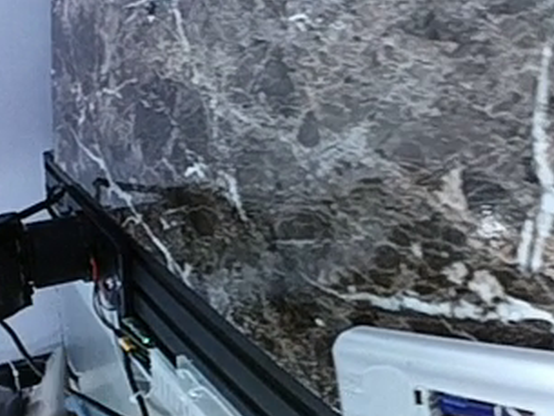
Q1. Let me know whether point x=97, y=231 is farther from the camera than 40 cm.
A1. yep

Q2. Are the camera and point x=40, y=106 less than 40 cm apart?
A2. nope

Q3. Can you tell how far point x=460, y=158 is from the camera? Report lengths in cm.
A3. about 20.3 cm

Q4. Estimate the distance from the camera to point x=522, y=178. Report lengths in cm.
A4. about 18.2 cm

Q5. How far does point x=460, y=158 sit from point x=282, y=44? Report lengths in cm.
A5. about 11.5 cm

Q6. Camera distance of point x=282, y=44? Report lengths in cm.
A6. about 28.1 cm

Q7. Depth of point x=324, y=262 from the viewer? Report lengths in cm.
A7. about 27.7 cm

